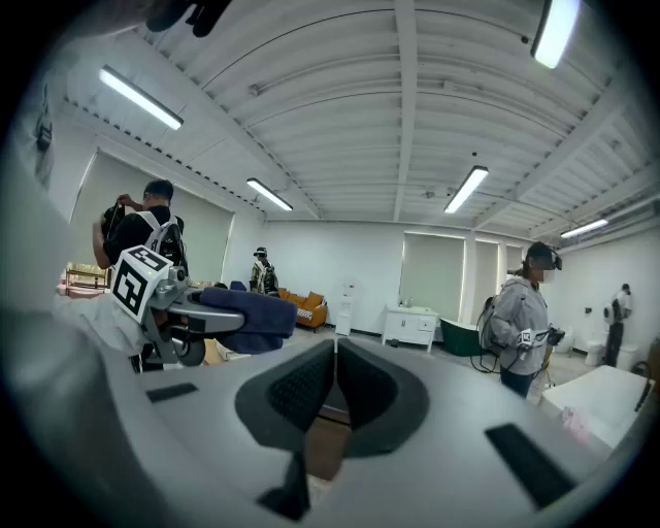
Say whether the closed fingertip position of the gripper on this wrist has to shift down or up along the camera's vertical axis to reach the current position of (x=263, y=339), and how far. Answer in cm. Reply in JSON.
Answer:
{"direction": "down", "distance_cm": 6.2}

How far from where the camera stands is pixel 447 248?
3.196 m

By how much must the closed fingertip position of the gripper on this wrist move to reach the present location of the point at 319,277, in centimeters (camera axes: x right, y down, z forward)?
(-41.6, 32.5, 374.8)

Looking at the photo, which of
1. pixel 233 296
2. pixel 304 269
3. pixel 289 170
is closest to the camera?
pixel 233 296

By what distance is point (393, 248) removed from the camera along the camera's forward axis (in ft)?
11.485

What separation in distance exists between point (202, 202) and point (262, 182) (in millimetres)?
1679

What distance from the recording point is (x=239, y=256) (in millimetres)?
3880

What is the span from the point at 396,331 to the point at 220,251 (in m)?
4.505

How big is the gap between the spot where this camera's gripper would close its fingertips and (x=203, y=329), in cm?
17.9

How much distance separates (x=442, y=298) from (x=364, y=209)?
2744 millimetres

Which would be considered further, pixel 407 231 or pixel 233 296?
pixel 407 231

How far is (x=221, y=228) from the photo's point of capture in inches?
133.18

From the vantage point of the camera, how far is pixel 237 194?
3294 mm

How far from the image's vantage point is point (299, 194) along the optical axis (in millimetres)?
2944

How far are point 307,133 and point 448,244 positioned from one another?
11.798 ft

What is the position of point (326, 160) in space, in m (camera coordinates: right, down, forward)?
(-0.140, -1.480, 1.999)

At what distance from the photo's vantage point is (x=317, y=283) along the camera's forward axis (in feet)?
12.638

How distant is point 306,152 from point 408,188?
170.6 cm

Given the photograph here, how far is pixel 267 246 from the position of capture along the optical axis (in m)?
4.385

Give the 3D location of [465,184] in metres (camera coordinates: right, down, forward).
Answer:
(1.568, -0.956, 1.435)

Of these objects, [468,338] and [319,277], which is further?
[319,277]

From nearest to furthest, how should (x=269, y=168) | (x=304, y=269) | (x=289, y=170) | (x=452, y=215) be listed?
1. (x=269, y=168)
2. (x=289, y=170)
3. (x=452, y=215)
4. (x=304, y=269)

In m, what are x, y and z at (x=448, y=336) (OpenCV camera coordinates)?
(2.231, 1.473, 2.530)

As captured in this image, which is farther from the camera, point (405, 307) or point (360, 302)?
point (360, 302)

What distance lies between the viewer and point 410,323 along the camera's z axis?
9.062ft

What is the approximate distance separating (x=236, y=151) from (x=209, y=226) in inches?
85.63

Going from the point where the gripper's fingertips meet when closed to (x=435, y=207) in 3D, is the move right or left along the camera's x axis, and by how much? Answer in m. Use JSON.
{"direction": "right", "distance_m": 2.027}
